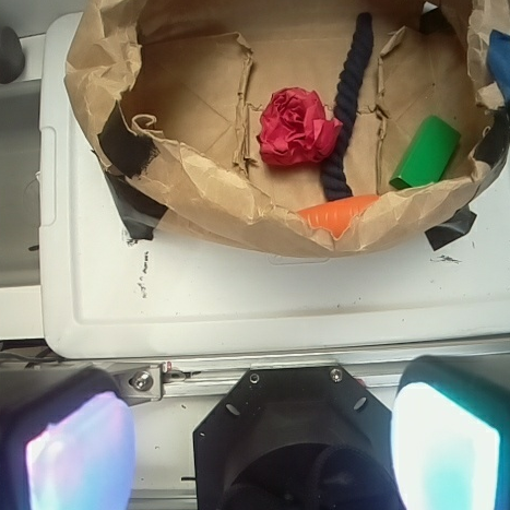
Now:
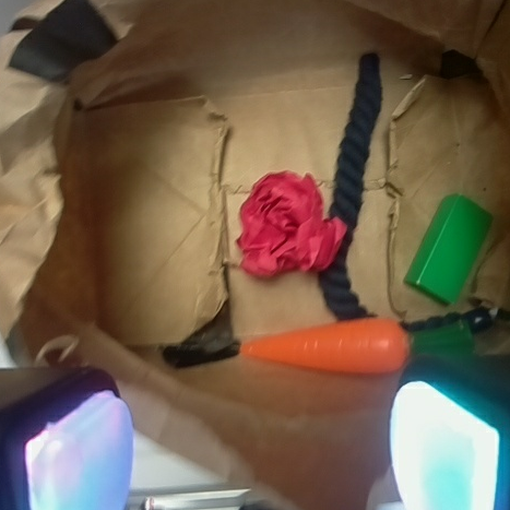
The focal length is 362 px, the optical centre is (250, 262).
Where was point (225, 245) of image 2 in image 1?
[247, 146]
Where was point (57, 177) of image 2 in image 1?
[139, 47]
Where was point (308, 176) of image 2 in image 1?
[314, 92]
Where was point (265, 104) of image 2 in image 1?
[283, 47]
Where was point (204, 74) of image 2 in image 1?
[237, 23]
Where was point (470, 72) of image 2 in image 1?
[441, 28]
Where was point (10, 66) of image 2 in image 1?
out of view
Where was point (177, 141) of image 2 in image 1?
[213, 69]
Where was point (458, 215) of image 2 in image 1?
[432, 130]
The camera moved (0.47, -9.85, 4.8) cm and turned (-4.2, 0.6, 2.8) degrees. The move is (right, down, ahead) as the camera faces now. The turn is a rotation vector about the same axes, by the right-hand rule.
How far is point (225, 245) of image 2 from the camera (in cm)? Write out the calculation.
Same point in image 1: (247, 146)
Lens distortion: small
Without the rotation = (247, 146) rotated by (4.2, -0.6, -2.8) degrees = (237, 116)
Parallax in y = 116 - 245 = -129 px
Pixels from centre = 116 - 262 = -146 px
Depth = (focal length · move down - pixels from centre · move ahead) / parallax = (362 · (-9.85) - (-146) · 4.8) / (-129) = (-3565.7 - (-700.8)) / (-129) = -2864.9 / (-129) = 22.2 cm
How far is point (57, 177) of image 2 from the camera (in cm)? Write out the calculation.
Same point in image 1: (139, 47)
Lens distortion: too large to triangulate
Depth ≈ 13.8 cm
